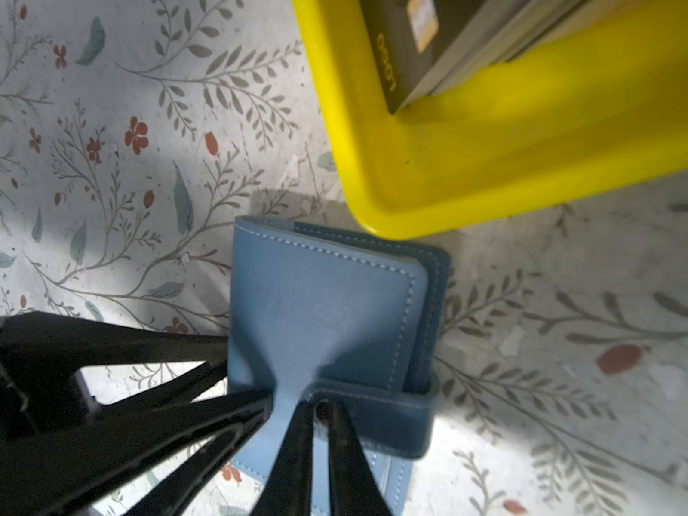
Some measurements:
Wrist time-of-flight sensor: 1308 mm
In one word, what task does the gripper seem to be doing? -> Grasping
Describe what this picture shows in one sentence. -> Black gripper fingers reach over a blue stitched holder with a strap, next to a yellow tray holding dark card-like items, on a floral-patterned surface.
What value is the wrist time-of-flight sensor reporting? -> It reads 1308 mm.
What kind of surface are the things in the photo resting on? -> They are on a pale surface with a pattern of leaves, stems and small reddish flowers.
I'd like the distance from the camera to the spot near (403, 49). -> Around 7 centimeters
